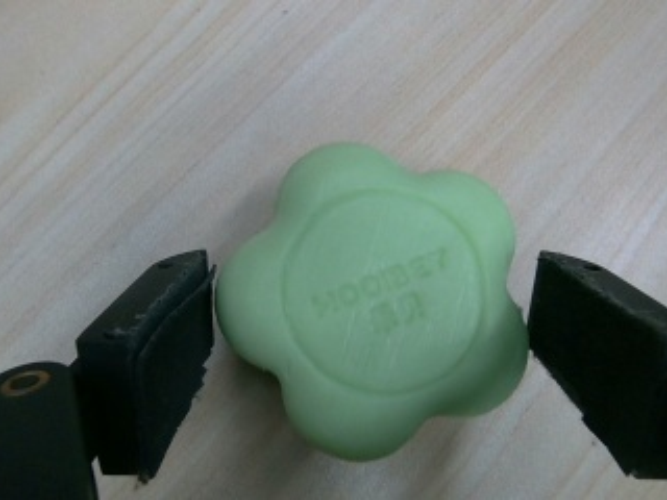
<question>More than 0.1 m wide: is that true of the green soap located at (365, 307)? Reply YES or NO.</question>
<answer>NO.</answer>
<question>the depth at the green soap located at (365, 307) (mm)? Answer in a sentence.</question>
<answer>From the lens, the green soap located at (365, 307) is about 84 mm away.</answer>
